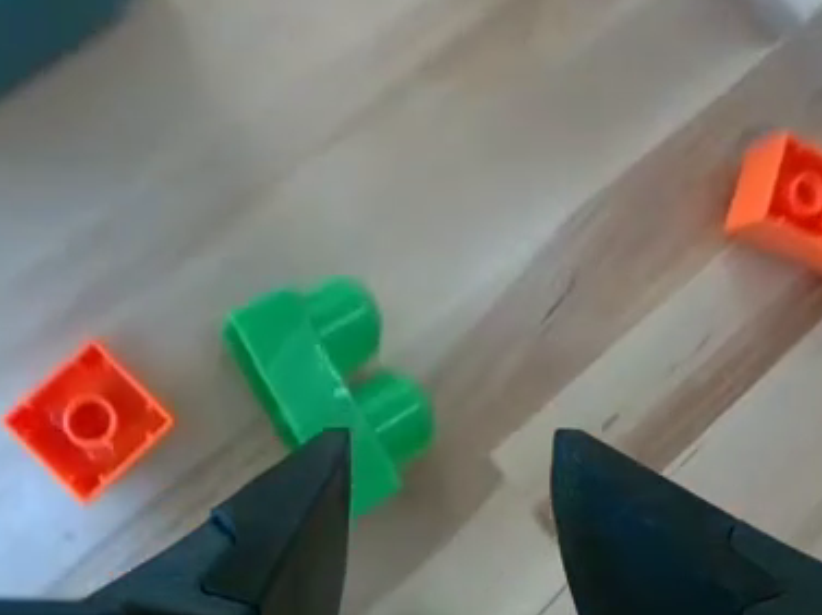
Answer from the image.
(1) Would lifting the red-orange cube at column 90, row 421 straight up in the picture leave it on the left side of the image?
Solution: yes
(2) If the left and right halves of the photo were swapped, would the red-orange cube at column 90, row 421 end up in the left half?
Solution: no
